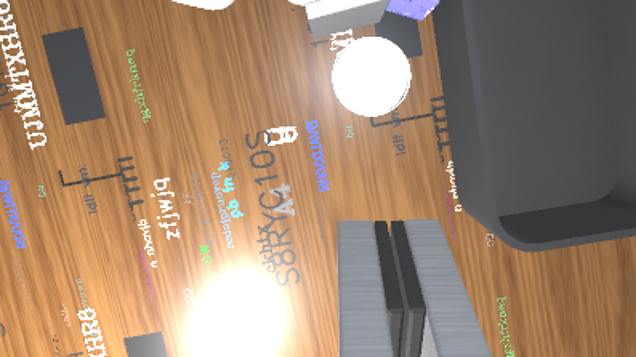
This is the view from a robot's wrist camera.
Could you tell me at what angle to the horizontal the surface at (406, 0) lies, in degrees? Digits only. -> 89
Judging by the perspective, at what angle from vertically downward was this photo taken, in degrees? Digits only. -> 10
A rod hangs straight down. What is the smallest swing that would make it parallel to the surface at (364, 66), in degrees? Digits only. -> 90
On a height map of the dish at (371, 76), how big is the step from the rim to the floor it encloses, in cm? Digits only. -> 1.4
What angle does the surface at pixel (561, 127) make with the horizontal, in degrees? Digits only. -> 0
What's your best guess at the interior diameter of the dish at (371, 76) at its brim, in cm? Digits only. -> 8.5
